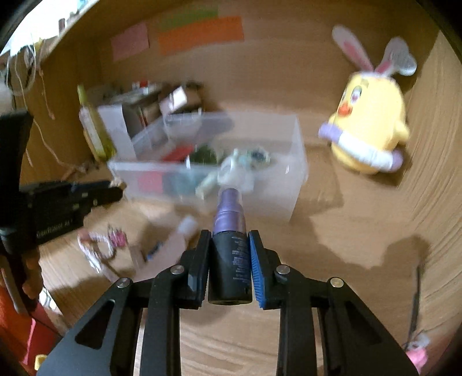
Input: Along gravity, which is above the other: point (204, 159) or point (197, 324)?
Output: point (204, 159)
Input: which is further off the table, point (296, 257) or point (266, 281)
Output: point (266, 281)
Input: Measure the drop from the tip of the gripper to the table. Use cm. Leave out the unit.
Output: 6.2
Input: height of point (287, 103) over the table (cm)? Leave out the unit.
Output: 6.7
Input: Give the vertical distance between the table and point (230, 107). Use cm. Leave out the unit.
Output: 5.3
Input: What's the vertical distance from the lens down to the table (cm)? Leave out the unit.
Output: 17.7
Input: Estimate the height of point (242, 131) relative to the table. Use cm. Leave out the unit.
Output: 4.5
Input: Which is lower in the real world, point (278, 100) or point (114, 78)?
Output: point (278, 100)
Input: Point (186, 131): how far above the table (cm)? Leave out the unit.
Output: 4.5
